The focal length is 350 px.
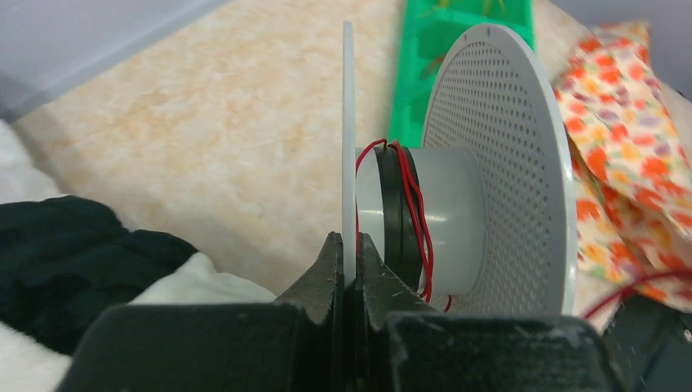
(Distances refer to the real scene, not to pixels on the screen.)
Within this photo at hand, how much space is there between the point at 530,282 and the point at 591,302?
419 millimetres

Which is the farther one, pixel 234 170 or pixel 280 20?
pixel 280 20

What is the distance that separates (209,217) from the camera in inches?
16.80

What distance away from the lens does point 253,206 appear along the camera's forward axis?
1.438ft

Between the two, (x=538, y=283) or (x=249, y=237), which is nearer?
(x=538, y=283)

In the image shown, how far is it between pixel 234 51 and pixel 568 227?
0.529m

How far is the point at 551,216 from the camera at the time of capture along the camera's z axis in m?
0.111

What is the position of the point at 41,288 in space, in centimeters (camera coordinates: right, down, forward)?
(-20.0, 6.0, 22.4)

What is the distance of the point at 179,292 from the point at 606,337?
0.483m

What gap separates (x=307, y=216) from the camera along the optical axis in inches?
17.37

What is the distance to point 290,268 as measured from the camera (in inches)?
16.41

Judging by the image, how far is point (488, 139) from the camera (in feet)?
0.511

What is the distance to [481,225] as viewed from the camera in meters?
0.159

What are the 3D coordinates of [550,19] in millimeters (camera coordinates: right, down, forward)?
(357, -318, 627)

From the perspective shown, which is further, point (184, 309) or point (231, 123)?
point (231, 123)

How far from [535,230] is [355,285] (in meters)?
0.069

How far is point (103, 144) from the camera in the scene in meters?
0.443

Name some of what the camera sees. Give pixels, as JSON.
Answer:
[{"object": "red cable", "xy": [416, 208]}]
